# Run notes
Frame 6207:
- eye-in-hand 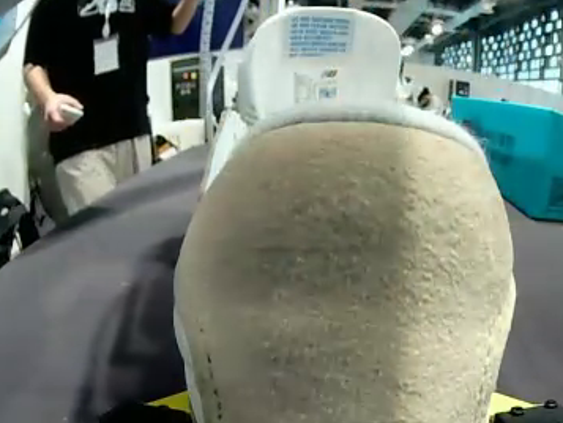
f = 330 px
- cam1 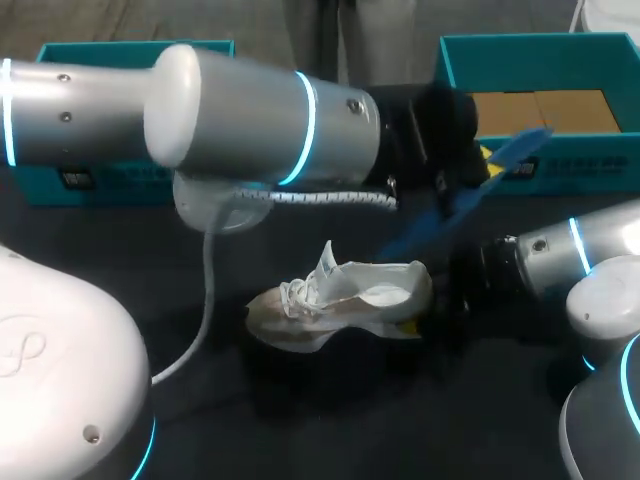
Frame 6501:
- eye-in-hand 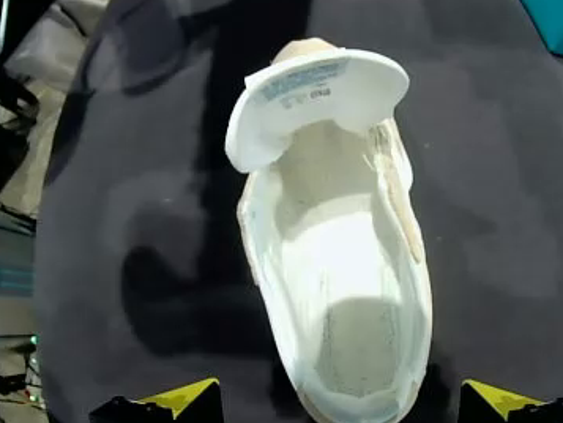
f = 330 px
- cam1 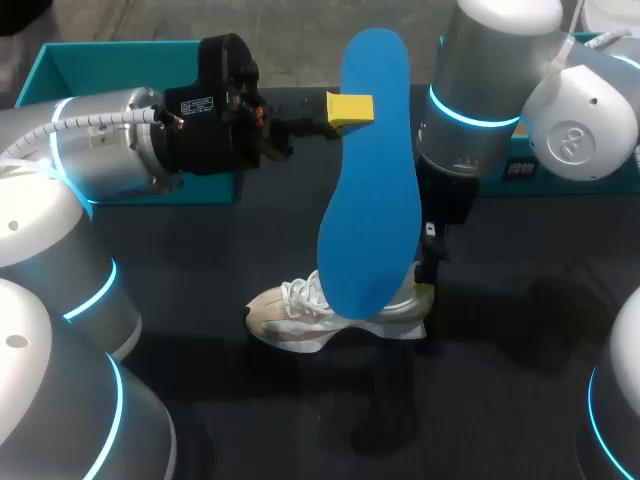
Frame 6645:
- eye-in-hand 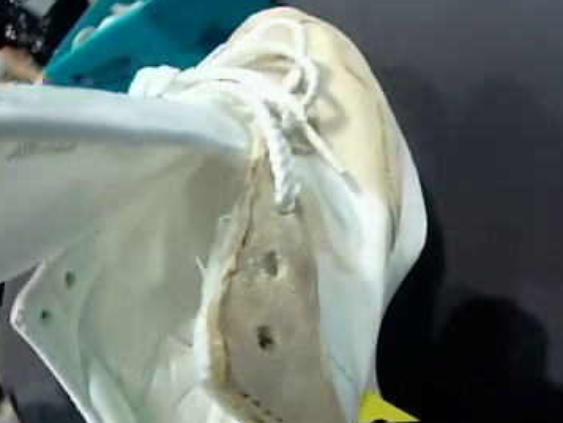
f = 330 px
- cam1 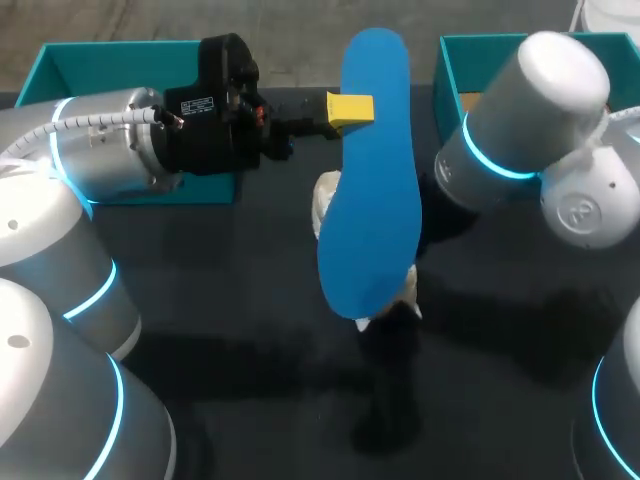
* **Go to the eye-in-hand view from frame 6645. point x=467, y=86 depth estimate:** 23.2 centimeters
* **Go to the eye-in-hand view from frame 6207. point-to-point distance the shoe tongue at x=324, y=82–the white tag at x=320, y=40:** 2.2 centimeters
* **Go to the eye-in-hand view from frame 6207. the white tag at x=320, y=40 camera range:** 14.4 centimeters
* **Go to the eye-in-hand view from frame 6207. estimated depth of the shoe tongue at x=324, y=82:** 15.6 centimeters
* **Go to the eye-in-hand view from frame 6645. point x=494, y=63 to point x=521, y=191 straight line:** 12.7 centimeters
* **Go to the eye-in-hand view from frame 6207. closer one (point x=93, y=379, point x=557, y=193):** point x=93, y=379
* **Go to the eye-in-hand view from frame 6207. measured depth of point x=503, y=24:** 521.5 centimeters
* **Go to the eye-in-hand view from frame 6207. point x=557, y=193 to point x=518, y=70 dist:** 715.1 centimeters
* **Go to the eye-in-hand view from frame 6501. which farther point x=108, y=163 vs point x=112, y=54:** point x=112, y=54
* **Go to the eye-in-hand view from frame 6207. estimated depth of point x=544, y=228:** 30.2 centimeters
